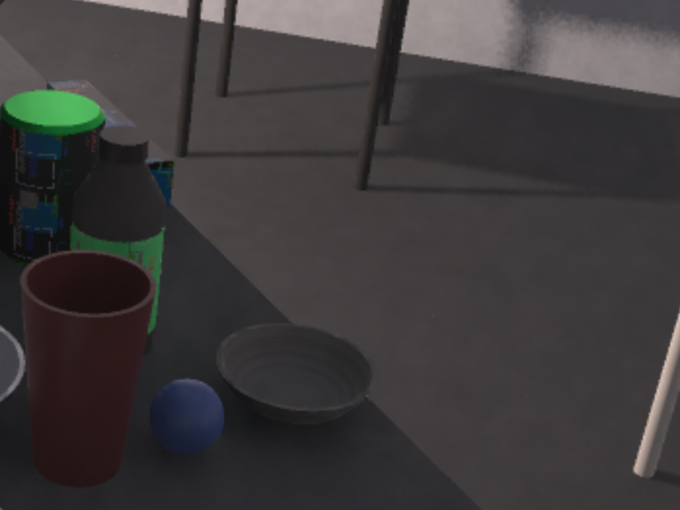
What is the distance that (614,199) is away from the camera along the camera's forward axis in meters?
2.868

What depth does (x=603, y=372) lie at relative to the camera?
7.301 feet

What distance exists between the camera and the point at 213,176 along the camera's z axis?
8.850ft

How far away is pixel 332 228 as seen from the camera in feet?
8.391

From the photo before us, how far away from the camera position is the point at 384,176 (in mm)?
2815
